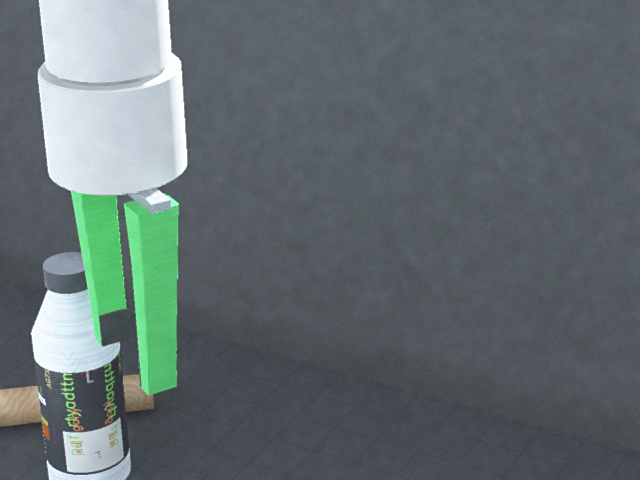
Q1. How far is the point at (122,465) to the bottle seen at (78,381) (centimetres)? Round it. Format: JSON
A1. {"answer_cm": 8}

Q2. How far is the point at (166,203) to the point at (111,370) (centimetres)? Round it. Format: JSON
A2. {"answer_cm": 20}

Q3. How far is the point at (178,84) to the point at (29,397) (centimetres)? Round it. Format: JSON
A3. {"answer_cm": 33}

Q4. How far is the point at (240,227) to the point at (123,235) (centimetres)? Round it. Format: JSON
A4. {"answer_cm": 12}

